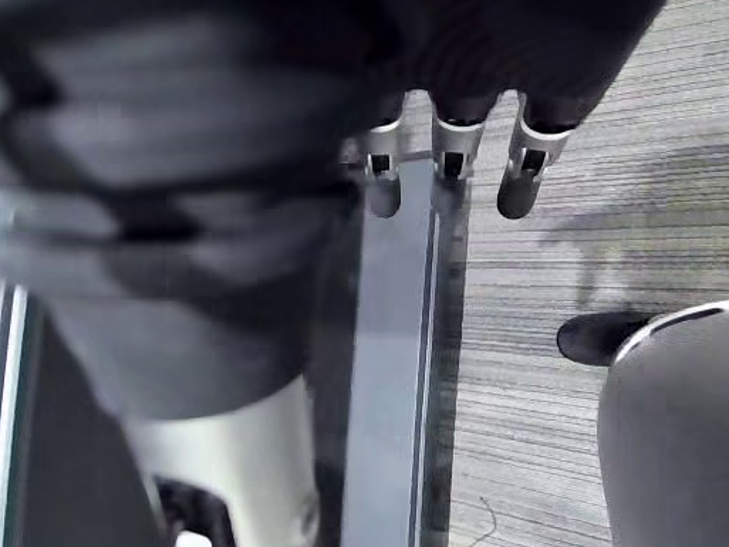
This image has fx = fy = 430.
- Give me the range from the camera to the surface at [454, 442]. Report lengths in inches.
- 23.8in
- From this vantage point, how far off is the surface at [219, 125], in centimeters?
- 5.2cm
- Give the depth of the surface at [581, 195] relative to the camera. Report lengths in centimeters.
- 58.0cm
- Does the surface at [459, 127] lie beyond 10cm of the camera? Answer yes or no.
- yes
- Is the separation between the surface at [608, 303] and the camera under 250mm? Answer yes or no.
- no
